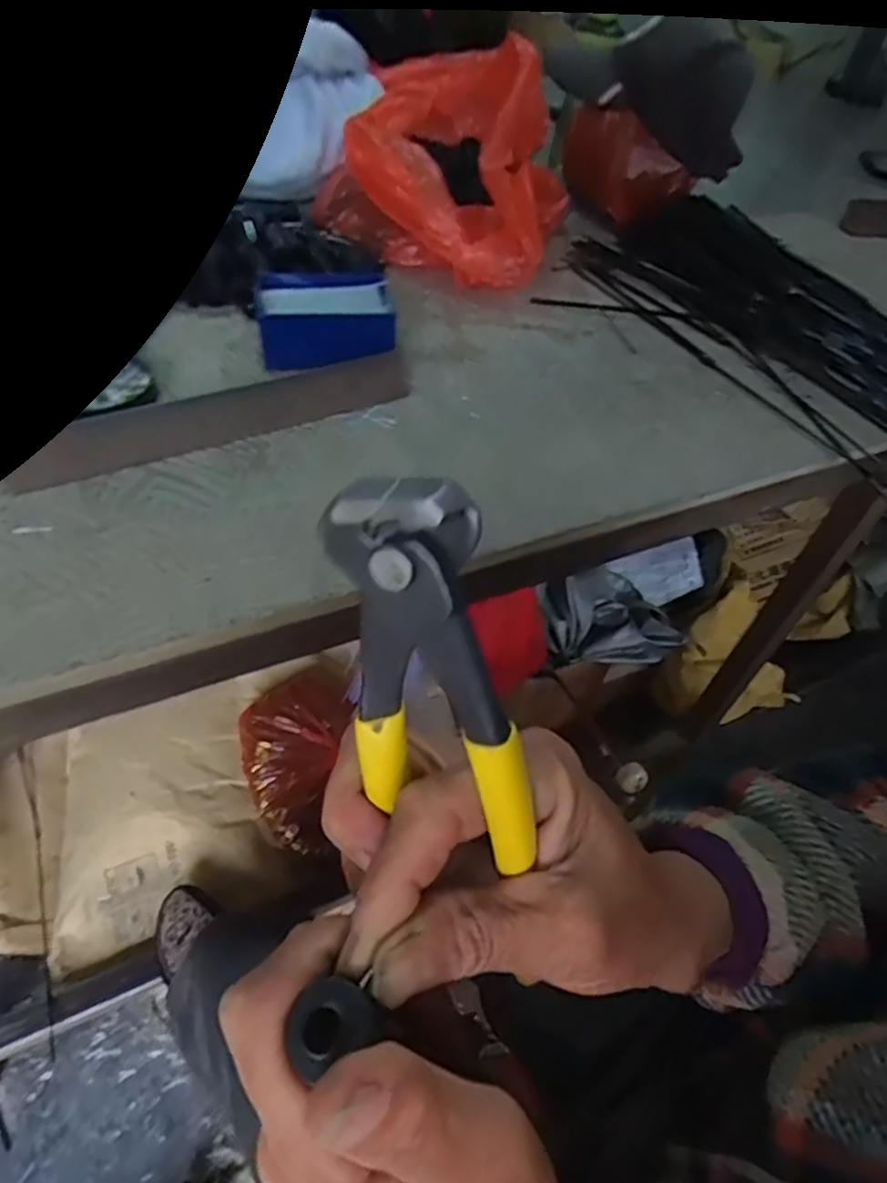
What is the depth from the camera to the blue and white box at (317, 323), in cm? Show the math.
Opposite edges: (257, 322), (395, 322)
Real size across the view ≈ 11.7 cm
Apparent size = 395 - 257 = 138 px
Focal length ≈ 630 px
Distance = focal length * real size / apparent size = 630 * 11.7 / 138 = 53.4 cm
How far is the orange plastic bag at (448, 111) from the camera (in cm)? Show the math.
Opposite edges: (510, 33), (510, 289)
Real size across the view ≈ 28.4 cm
Apparent size = 289 - 33 = 256 px
Distance = focal length * real size / apparent size = 630 * 28.4 / 256 = 69.9 cm
